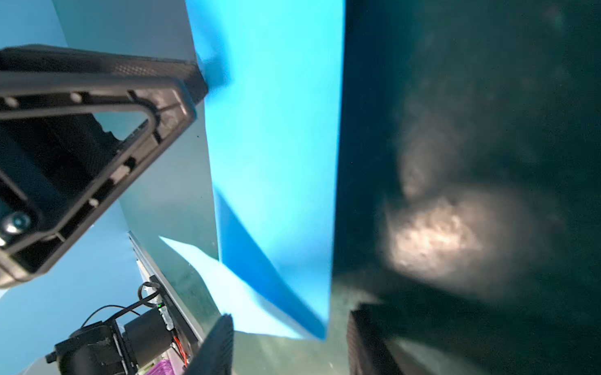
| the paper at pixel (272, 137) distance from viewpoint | 9.0 cm |
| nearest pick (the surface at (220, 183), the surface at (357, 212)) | The surface at (357, 212) |
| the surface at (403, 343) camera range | 8.5 cm |
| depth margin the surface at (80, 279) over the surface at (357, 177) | 51.3 cm |
